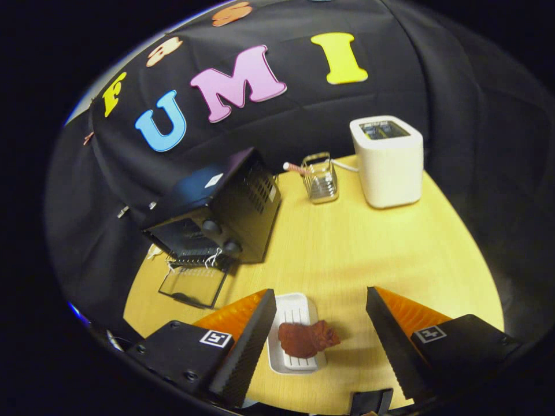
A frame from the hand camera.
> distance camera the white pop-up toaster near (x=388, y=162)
27.7 centimetres
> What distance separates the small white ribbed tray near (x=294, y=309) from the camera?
22.8 centimetres
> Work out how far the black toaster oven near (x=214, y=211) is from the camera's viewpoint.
30.5 centimetres
